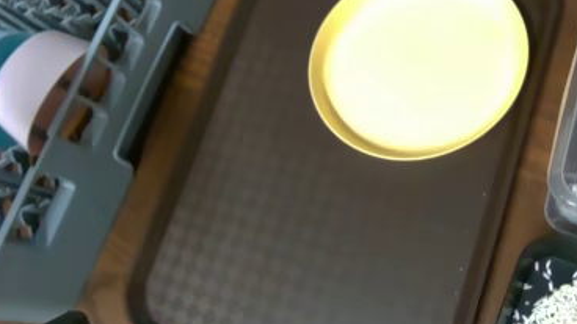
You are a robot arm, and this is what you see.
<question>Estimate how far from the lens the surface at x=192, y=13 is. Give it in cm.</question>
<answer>53.9 cm</answer>
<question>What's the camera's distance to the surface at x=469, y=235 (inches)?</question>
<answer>15.0 in</answer>
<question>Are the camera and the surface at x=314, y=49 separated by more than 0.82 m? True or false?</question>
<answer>False</answer>
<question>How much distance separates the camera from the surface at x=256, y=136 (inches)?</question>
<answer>19.0 in</answer>
